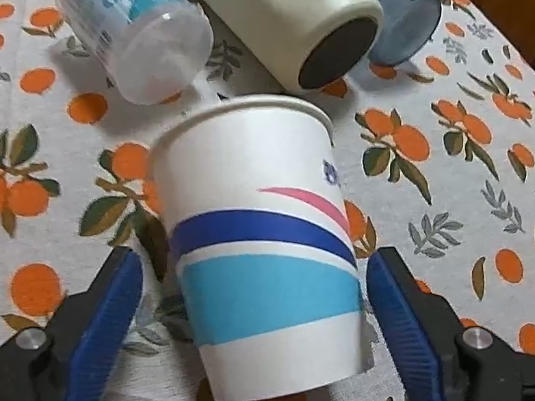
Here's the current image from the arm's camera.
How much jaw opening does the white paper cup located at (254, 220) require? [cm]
5.1 cm
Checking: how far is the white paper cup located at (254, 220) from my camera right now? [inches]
4.2 in
